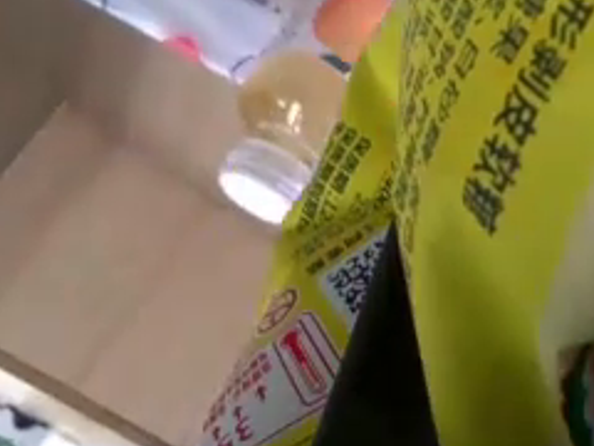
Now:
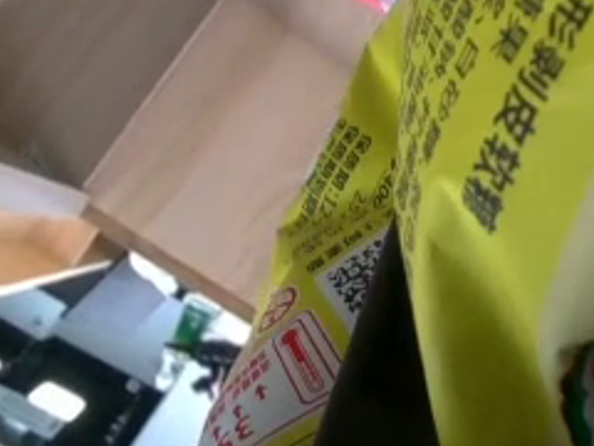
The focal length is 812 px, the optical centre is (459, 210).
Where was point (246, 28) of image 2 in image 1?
[76, 147]
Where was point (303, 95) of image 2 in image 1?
[133, 200]
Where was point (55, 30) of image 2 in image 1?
out of view
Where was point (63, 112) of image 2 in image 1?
out of view
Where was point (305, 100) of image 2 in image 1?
[135, 205]
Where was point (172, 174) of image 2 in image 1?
[3, 275]
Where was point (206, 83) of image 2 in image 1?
[39, 190]
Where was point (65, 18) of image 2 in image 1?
out of view
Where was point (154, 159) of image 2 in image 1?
out of view
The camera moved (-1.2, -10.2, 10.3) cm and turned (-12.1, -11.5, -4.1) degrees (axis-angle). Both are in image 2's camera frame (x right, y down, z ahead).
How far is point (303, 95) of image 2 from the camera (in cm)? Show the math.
Match in image 1: (133, 200)
Lens distortion: small
Without the rotation = (133, 200) rotated by (12.1, 11.5, 4.1) degrees = (312, 13)
Disparity in y = 13 - 95 = -82 px
Pixels from centre = 13 - 210 = -197 px
Depth = (focal length * move down - pixels from centre * move ahead) / disparity = (812 * (-10.2) - (-197) * 10.3) / (-82) = (-8282.4 - (-2029.1)) / (-82) = -6253.3 / (-82) = 76.3 cm
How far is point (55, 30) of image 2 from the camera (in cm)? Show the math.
Match in image 1: out of view, so can't triangulate
Estimated depth: about 68.7 cm
